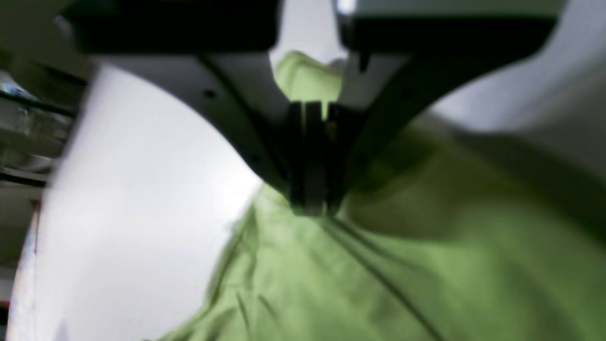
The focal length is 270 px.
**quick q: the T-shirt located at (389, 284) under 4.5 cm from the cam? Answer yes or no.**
no

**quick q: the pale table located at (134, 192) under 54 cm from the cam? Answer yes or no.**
yes

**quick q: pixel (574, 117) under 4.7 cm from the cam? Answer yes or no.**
no

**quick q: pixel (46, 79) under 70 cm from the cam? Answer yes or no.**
no

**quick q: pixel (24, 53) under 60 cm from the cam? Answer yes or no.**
no

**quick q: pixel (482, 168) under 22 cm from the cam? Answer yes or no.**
yes

